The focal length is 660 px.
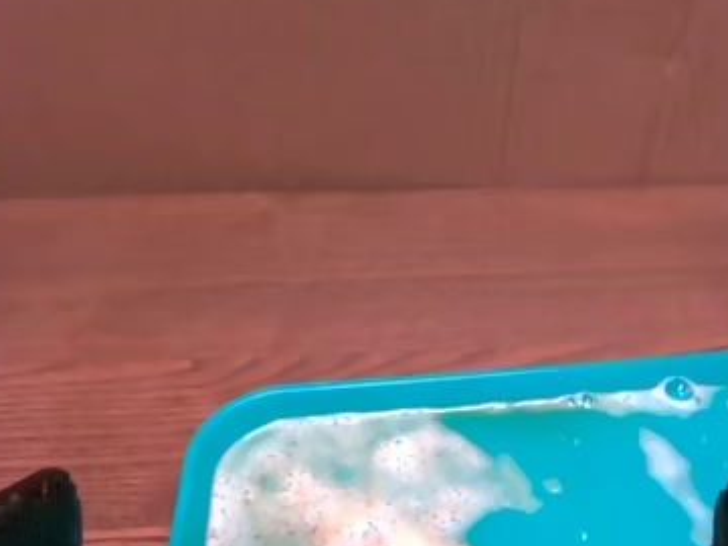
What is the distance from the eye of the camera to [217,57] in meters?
0.562

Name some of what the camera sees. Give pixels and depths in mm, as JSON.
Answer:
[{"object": "tray", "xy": [619, 534], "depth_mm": 282}]

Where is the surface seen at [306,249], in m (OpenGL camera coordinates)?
(-0.044, 0.018, -0.521)

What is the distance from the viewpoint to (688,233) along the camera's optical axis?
1.767 feet

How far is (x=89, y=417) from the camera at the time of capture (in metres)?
0.361

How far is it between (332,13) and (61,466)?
0.394 m

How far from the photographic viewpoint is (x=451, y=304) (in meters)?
0.451

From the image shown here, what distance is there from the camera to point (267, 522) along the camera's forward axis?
0.289 m

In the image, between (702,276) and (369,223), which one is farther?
(369,223)

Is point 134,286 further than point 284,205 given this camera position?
No

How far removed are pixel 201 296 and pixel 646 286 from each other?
319 mm

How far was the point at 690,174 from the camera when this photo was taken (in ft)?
2.063

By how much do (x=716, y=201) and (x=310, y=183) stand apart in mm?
382

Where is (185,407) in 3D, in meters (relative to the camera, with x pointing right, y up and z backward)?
(-0.098, -0.074, -0.367)

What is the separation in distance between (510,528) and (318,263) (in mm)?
265

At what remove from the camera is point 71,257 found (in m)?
0.515

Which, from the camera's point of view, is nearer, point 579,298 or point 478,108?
point 579,298

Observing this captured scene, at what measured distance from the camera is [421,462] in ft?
1.053
